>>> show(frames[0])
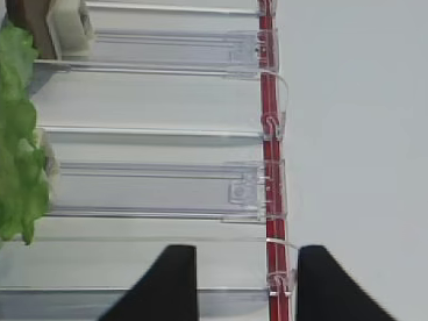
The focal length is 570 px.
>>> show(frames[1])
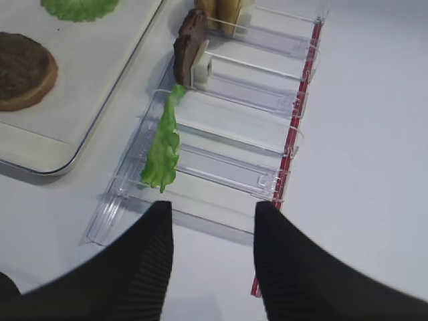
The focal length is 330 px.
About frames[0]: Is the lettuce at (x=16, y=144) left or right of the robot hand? Left.
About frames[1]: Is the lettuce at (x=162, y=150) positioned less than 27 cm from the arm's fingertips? Yes.
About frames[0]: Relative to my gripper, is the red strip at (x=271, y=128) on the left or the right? Right.
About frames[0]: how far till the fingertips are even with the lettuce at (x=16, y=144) 11.9 cm.
